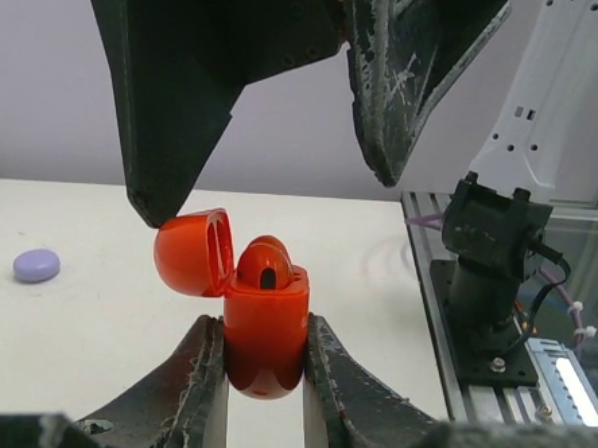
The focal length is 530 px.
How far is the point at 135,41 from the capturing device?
0.141 meters

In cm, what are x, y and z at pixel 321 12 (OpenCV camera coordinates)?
(0.7, -6.6, 17.1)

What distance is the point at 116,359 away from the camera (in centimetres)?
46.7

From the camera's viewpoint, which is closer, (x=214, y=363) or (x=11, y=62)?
(x=214, y=363)

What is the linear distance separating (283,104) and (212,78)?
0.624 metres

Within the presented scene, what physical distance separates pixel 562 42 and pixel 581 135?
1.297ft

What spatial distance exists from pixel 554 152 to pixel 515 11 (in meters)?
0.349

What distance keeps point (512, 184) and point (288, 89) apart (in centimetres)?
40.1

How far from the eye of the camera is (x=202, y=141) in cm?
16.2

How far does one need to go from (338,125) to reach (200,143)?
649 mm

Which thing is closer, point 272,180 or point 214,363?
point 214,363

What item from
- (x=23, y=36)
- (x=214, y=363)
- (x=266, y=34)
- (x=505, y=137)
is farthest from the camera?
(x=23, y=36)

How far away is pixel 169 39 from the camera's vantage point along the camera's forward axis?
0.155 metres

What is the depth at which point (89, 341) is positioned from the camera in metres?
0.487

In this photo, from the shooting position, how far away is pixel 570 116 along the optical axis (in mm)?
447

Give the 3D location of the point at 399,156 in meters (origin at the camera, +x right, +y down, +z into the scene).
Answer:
(0.021, -0.014, 0.114)

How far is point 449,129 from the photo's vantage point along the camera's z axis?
2.605ft

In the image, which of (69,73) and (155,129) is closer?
(155,129)

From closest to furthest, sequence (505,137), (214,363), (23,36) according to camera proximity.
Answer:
(214,363)
(505,137)
(23,36)

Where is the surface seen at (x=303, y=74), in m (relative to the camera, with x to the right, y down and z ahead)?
(0.005, -0.209, 0.762)

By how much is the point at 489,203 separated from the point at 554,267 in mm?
208

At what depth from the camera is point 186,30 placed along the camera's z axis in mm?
163

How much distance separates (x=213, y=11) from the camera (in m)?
0.177
